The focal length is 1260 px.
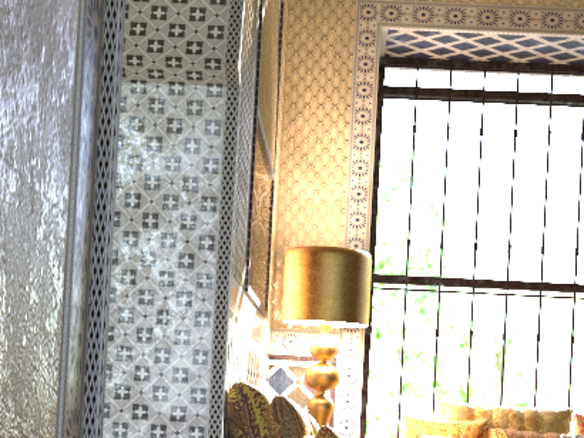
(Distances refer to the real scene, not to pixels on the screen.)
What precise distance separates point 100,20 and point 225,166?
11.7 feet

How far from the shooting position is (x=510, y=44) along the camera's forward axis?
12.2 meters

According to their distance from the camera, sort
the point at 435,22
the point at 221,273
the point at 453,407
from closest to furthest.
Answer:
1. the point at 221,273
2. the point at 453,407
3. the point at 435,22

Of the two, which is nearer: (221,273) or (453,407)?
(221,273)

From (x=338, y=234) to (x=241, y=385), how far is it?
4.68 m

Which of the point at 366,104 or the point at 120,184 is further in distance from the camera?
the point at 366,104

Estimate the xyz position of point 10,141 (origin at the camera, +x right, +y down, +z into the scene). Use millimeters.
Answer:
(-502, -134, 2292)

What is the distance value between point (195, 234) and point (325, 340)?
13.8ft

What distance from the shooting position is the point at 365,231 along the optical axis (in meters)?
11.6

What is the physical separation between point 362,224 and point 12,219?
937 centimetres

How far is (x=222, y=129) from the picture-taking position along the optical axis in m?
6.64

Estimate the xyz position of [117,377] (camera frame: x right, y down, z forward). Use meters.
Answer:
(-0.90, 0.81, 6.48)

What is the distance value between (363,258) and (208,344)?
166 inches

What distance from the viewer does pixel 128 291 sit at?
6544 millimetres

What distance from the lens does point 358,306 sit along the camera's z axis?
1048cm

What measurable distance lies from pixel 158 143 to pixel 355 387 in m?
5.25

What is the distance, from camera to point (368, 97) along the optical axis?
1178 cm

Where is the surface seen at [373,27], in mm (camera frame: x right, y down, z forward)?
(746, -1713, 11877)

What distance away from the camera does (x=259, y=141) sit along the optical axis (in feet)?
29.9

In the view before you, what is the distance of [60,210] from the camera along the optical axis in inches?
107

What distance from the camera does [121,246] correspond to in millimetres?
6585

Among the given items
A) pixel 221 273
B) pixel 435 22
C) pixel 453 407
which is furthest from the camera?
pixel 435 22
